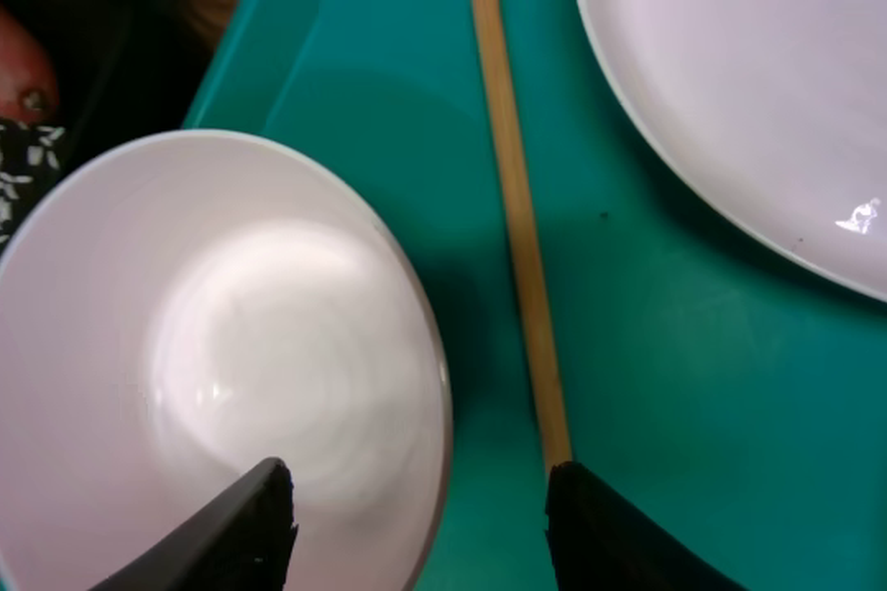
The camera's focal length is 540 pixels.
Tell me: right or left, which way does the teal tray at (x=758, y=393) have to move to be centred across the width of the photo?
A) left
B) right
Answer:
A
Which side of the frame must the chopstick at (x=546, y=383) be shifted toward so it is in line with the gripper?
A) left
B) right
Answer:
A
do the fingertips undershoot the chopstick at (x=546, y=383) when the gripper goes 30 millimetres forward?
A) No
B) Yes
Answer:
B
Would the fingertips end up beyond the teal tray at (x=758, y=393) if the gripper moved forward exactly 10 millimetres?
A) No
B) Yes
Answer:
A
